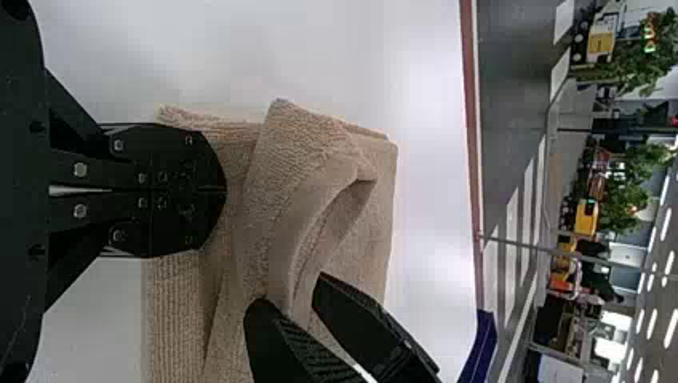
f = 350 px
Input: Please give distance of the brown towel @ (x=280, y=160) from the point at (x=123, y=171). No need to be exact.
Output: Roughly 0.06 metres
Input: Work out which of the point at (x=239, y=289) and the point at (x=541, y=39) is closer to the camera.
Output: The point at (x=239, y=289)
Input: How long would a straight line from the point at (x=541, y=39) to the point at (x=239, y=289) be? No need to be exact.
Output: Roughly 5.82 metres
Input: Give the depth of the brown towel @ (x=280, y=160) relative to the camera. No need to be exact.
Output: Roughly 0.16 metres
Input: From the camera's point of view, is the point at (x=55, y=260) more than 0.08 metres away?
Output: Yes
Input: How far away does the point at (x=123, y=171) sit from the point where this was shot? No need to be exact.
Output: Roughly 0.13 metres
